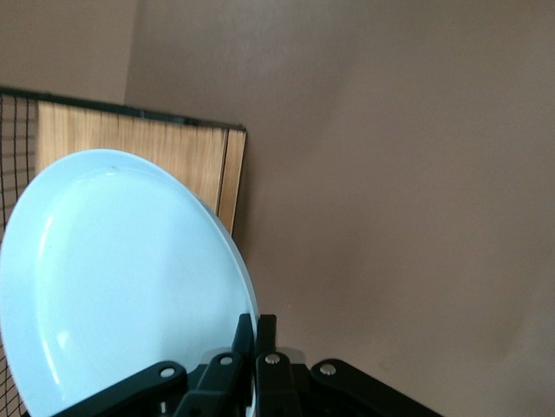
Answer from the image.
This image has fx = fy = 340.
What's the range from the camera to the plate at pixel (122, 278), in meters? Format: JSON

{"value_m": 0.190}

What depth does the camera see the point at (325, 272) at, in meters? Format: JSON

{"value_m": 0.469}

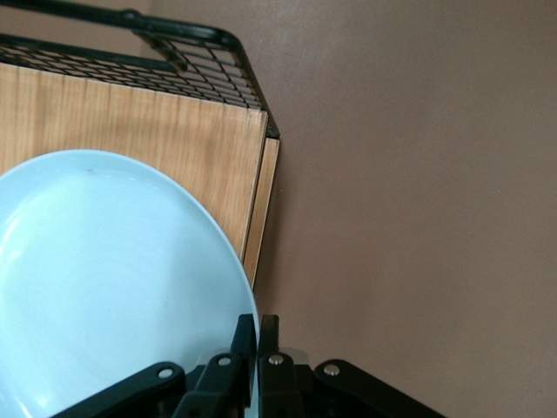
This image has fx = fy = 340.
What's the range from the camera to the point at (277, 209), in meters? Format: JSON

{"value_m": 0.344}

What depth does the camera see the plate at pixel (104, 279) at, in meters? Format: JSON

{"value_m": 0.165}

